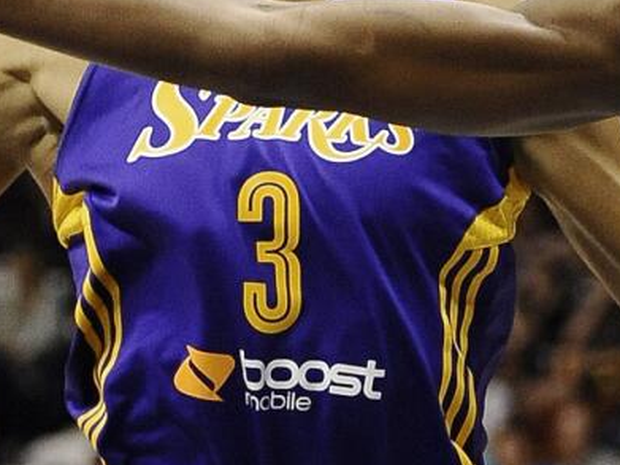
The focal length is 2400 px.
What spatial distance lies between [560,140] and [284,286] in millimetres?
488

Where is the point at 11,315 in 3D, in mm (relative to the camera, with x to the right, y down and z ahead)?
(-1667, 460, 13432)

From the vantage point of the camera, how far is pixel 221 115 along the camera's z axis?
343cm

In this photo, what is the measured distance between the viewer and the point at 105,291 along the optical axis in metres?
3.41

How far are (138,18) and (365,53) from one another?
284 millimetres

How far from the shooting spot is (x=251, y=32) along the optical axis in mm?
2764

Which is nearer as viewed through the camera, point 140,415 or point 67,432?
point 140,415

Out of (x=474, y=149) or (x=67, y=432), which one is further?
(x=67, y=432)

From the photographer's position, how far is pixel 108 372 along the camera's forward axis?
11.1ft

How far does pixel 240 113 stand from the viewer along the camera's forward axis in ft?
11.2

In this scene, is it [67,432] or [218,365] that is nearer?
[218,365]

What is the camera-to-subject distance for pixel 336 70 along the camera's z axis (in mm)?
2813

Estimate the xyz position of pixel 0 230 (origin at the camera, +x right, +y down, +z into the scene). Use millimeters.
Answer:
(-1965, -10, 15240)

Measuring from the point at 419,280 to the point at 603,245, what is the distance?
352 mm

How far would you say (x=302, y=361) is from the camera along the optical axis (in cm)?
328

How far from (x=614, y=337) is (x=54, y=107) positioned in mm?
6930

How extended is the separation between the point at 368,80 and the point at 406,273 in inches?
22.6

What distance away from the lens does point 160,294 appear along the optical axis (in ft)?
11.0

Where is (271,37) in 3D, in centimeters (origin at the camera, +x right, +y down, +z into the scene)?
(-4, -23, 278)

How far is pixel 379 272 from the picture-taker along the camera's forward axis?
10.9 ft

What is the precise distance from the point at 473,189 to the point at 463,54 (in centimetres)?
54
